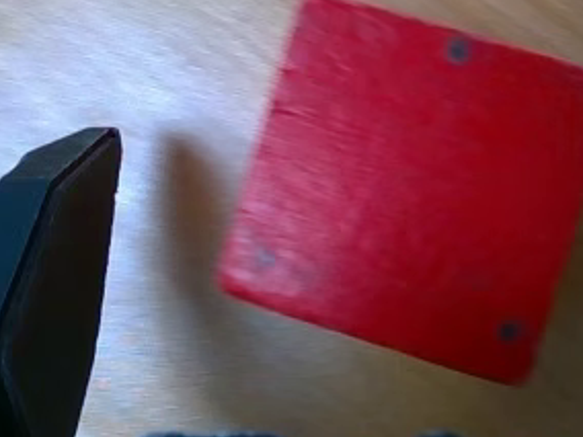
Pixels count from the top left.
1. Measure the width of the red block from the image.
4.0 cm
